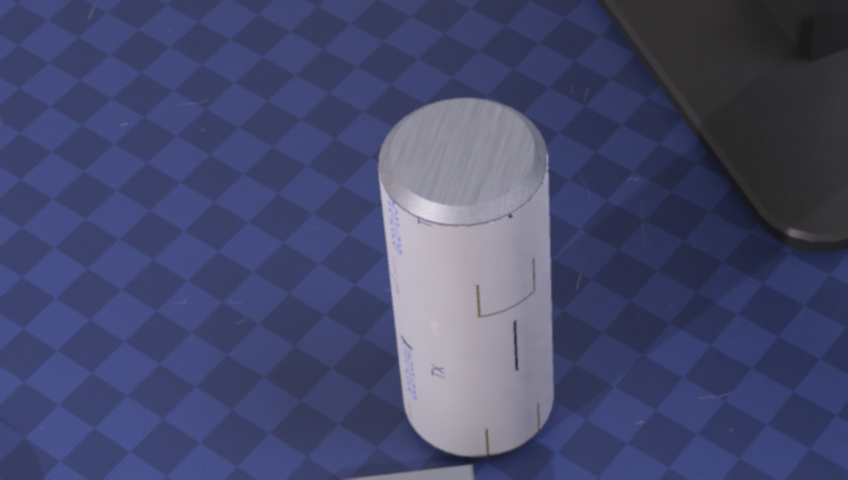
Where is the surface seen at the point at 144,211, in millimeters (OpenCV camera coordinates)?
(-107, -11, 894)

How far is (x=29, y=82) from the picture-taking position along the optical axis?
942mm

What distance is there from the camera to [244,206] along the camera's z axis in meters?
0.893

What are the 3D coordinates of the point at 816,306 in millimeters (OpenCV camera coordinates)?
(143, 24, 847)

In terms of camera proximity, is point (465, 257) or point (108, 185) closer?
point (465, 257)

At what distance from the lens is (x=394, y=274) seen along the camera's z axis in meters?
0.754

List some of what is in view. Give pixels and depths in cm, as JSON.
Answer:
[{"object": "can", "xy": [470, 273], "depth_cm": 72.9}]

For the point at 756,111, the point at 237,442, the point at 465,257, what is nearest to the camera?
the point at 465,257

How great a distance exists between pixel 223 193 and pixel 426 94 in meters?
0.092

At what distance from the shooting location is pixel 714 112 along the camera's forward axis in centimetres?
89.7

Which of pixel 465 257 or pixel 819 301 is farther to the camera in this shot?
pixel 819 301

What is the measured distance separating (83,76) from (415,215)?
0.271 metres

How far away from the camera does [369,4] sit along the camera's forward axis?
0.959 m

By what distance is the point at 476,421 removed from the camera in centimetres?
79.1

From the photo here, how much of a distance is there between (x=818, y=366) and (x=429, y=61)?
0.691 ft

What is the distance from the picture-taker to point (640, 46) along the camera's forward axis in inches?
36.35

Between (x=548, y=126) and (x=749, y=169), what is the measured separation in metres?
0.083

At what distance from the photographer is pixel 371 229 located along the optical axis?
88.2 centimetres
